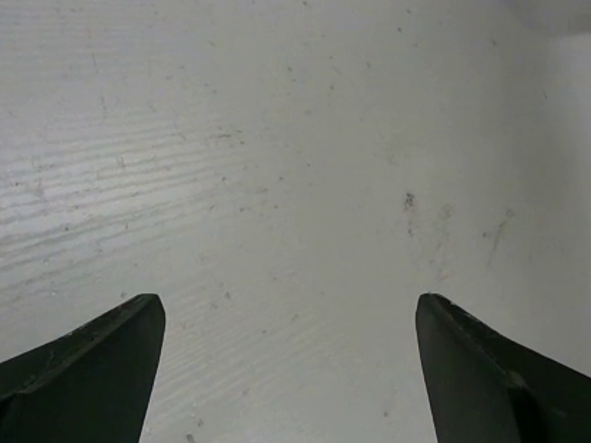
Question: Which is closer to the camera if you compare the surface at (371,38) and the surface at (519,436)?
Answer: The surface at (519,436)

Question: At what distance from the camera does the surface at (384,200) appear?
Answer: 30.4cm

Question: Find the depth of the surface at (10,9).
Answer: 20.7cm

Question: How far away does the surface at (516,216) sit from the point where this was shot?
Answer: 37.9cm

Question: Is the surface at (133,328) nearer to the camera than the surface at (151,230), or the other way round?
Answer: The surface at (133,328)

